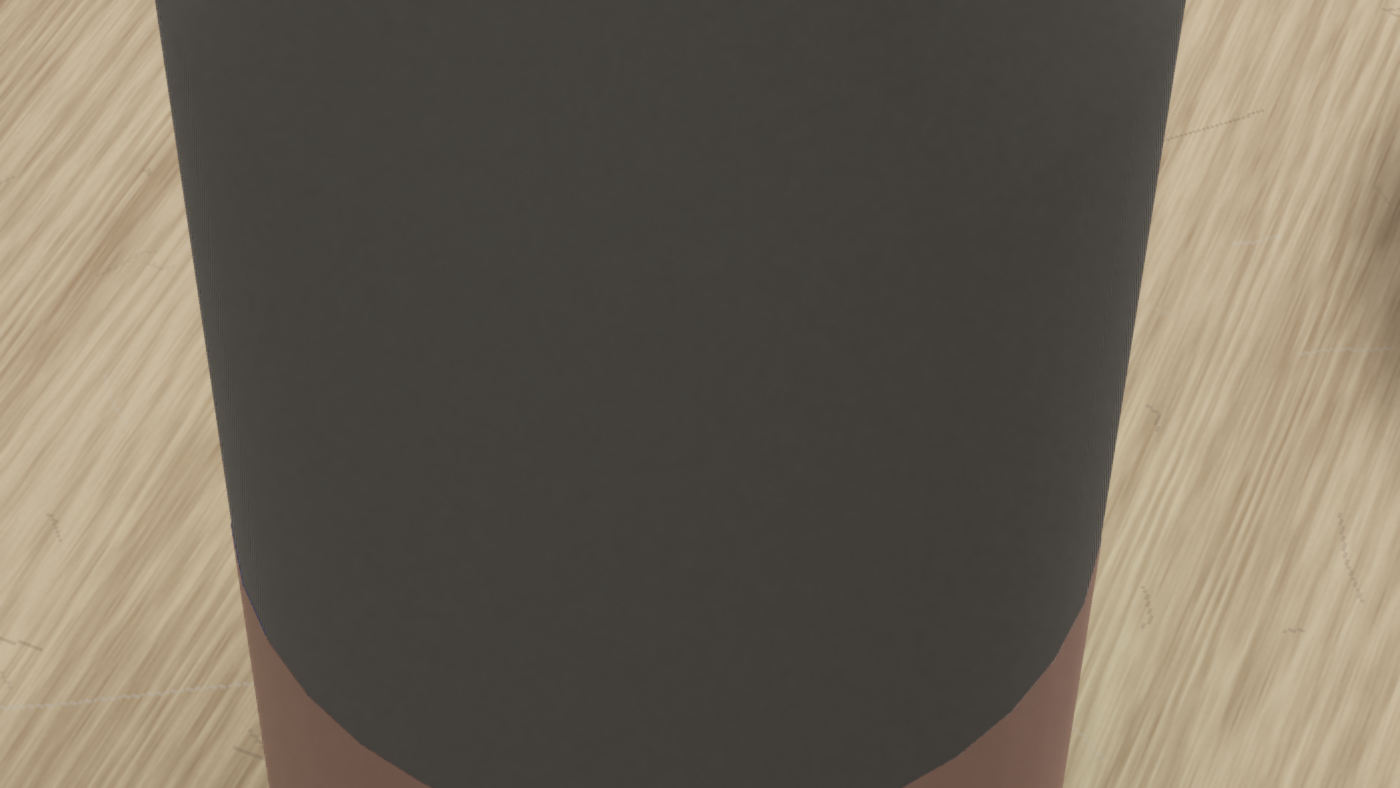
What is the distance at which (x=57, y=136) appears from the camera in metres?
0.60

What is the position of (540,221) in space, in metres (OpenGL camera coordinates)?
(-0.012, 0.013, -0.262)

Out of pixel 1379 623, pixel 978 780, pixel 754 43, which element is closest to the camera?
pixel 754 43

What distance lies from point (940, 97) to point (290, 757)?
0.12 metres

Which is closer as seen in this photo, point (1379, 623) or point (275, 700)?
point (275, 700)

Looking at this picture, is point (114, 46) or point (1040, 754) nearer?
point (1040, 754)

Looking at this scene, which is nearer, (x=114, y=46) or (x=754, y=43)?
(x=754, y=43)

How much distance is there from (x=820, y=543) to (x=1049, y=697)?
0.06 m

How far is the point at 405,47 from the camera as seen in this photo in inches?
10.28

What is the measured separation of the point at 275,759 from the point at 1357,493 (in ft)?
0.80

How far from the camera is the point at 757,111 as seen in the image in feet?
0.85

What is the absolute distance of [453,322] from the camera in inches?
10.70

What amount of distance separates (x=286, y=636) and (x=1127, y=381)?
261mm

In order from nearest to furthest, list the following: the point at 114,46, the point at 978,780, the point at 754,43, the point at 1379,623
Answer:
the point at 754,43
the point at 978,780
the point at 1379,623
the point at 114,46

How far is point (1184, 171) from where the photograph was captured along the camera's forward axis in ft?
1.96

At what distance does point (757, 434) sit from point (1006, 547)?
3.9cm

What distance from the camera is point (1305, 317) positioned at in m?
0.57

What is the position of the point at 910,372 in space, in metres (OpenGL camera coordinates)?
(0.017, 0.002, -0.278)

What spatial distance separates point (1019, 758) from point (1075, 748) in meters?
0.18

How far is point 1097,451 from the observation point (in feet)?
1.04

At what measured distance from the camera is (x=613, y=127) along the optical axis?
0.848 feet

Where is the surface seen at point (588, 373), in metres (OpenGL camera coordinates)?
(-0.009, 0.002, -0.272)

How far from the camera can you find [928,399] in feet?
0.93
